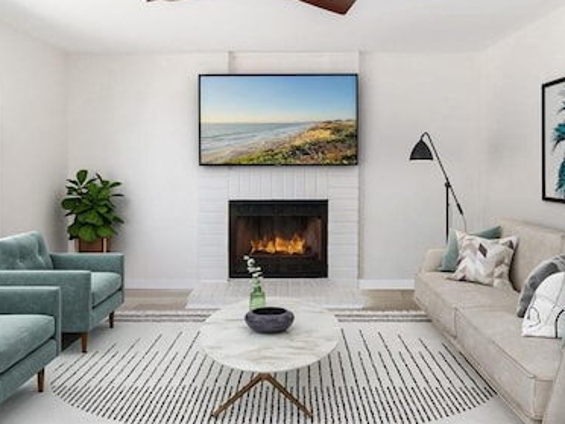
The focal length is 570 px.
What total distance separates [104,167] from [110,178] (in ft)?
0.46

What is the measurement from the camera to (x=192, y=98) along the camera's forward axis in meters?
6.35

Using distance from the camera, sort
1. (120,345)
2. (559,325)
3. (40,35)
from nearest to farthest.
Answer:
(559,325) < (120,345) < (40,35)

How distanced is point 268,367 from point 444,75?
14.8ft

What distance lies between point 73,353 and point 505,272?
3.26 metres

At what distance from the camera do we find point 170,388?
3.49 m

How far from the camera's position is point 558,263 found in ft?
11.3

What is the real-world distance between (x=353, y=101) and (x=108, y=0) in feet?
9.10

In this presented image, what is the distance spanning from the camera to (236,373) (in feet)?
12.3

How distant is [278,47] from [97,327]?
3306mm

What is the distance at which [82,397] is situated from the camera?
3.35 m

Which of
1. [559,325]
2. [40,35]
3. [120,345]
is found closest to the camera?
[559,325]

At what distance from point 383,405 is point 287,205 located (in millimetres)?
3369

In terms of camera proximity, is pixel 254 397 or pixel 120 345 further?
pixel 120 345

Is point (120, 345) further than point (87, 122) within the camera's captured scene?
No

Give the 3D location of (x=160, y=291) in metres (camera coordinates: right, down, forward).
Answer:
(-1.34, 0.87, 6.29)

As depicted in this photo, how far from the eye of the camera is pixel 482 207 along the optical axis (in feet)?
20.6

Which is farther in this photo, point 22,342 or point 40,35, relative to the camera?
point 40,35

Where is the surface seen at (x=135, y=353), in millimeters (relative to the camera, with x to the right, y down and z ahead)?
(-1056, 1020, 4144)

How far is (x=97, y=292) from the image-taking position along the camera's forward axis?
4.32 m

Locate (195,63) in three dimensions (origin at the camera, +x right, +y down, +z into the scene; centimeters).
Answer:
(-96, -164, 632)

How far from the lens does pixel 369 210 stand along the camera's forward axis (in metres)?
6.35

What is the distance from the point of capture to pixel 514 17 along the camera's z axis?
474 cm
